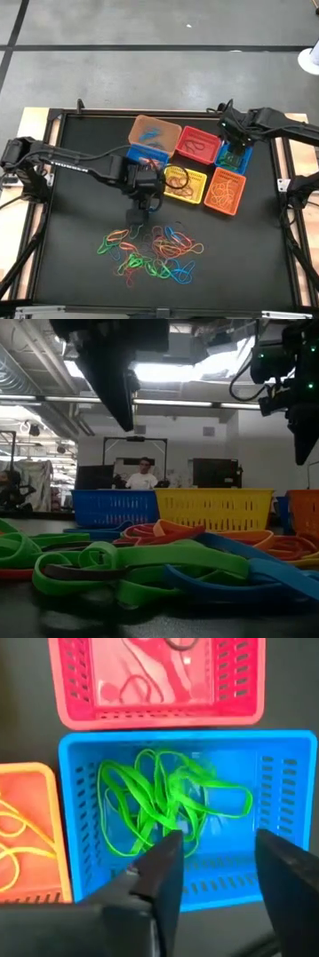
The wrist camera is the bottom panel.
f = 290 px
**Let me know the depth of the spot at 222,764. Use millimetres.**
223

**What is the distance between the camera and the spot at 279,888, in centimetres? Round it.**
8

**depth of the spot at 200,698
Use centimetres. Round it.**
21

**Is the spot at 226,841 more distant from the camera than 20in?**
nope

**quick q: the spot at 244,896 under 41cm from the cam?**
yep

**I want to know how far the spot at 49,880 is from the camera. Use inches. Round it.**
9

